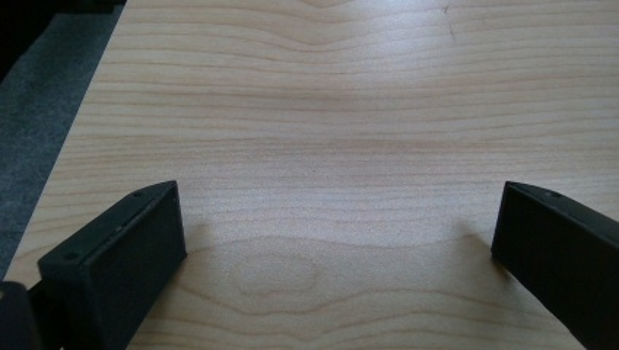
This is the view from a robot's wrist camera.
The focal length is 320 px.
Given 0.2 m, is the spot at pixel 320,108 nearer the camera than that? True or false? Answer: true
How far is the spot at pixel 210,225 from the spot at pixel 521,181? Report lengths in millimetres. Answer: approx. 103 mm
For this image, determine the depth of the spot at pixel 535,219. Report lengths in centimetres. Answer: approx. 7.3 cm
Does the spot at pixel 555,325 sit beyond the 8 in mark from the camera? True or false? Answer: false
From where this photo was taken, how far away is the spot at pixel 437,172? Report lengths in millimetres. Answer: approx. 107 mm
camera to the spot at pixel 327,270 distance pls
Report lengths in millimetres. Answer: approx. 92 mm
